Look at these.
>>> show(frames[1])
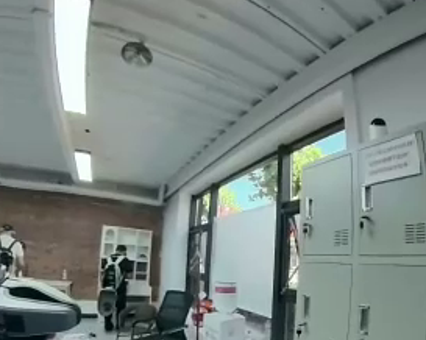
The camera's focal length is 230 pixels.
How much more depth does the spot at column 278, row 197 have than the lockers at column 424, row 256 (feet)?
6.0 ft.

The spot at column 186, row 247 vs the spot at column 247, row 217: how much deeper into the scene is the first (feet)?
Close to 5.0 ft.

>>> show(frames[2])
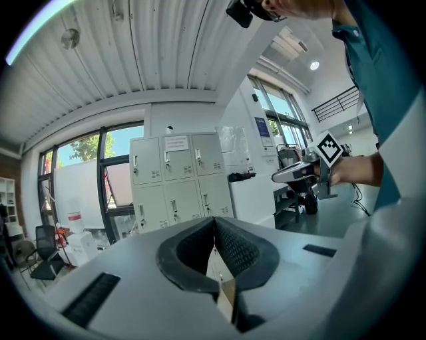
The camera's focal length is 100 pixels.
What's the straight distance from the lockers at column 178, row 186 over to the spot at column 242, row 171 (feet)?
roughly 2.5 ft

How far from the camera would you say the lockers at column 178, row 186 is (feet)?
Looks like 2.9 ft.

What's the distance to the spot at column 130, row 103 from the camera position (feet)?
I'd say 3.9 ft.

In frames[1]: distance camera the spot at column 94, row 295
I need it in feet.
The camera is 14.3 ft from the spot at column 94, row 295.

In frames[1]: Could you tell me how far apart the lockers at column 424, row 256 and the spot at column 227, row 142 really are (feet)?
I get 8.5 ft.

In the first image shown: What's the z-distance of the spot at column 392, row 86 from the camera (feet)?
That's 4.2 ft.

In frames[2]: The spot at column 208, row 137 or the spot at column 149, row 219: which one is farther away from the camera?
That would be the spot at column 208, row 137.

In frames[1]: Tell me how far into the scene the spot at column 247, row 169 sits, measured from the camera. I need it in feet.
10.7 ft, roughly.

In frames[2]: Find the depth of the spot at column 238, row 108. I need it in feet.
Roughly 6.3 ft from the viewpoint.

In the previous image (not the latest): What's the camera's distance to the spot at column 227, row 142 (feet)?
About 9.8 ft.

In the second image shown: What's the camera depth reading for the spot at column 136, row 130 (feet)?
5.1 ft, roughly.

